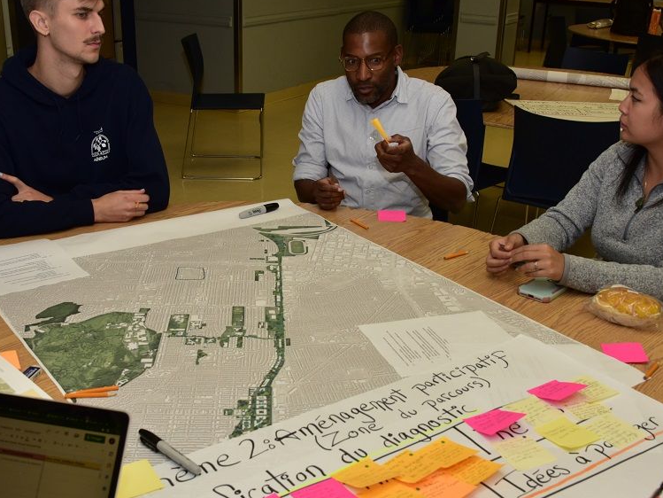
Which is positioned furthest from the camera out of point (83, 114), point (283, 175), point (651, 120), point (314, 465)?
point (283, 175)

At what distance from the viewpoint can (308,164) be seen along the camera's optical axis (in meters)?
2.78

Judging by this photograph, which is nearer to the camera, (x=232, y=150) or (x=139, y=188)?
(x=139, y=188)

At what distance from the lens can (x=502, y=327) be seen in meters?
1.66

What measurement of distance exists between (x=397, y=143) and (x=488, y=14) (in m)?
4.83

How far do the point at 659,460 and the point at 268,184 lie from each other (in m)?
4.22

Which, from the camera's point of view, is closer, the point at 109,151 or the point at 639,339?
the point at 639,339

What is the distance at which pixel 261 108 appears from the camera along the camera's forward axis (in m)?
5.16

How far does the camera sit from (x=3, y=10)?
3264 millimetres

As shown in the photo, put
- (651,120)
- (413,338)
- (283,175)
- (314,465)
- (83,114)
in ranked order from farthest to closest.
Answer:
1. (283,175)
2. (83,114)
3. (651,120)
4. (413,338)
5. (314,465)

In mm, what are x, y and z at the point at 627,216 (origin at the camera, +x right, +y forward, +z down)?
(811, 2142, -87)

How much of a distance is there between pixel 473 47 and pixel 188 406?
245 inches

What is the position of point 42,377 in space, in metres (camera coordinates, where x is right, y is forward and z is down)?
(-0.54, 1.42, 0.24)

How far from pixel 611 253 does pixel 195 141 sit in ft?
15.2

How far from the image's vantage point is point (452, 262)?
200 cm

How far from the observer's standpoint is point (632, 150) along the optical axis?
2.19 metres

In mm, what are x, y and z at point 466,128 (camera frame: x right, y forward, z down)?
(611, 3545, -547)

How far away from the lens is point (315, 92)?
278 centimetres

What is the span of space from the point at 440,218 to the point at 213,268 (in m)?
1.40

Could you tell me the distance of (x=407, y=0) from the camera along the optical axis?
9.35 meters

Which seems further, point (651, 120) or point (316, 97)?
point (316, 97)

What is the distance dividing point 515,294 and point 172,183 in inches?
151

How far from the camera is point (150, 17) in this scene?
23.5ft
